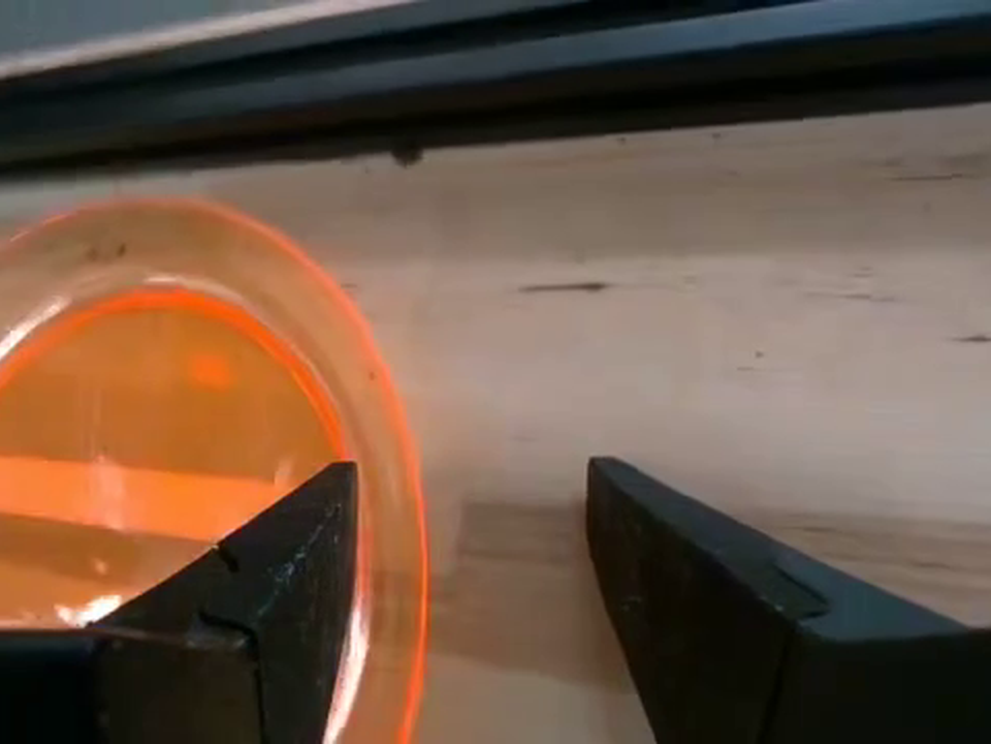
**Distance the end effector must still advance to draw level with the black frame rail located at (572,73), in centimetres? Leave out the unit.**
2.8

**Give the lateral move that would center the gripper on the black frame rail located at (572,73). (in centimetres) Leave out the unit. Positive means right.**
+1.5

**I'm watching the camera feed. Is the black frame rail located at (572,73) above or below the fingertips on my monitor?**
above

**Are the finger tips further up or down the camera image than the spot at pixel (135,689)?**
up

